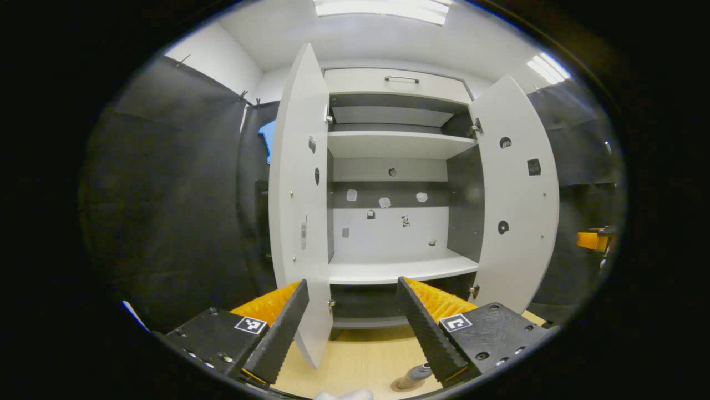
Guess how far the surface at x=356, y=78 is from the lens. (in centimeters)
It's 42.2 centimeters away.
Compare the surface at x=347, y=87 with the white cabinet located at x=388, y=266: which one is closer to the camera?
Should be the surface at x=347, y=87.
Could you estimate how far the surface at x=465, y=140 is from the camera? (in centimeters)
Approximately 44.1 centimeters.
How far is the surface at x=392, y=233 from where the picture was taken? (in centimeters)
About 68.7 centimeters from the camera.
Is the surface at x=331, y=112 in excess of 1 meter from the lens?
No.
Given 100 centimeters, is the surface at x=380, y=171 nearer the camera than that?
Yes.
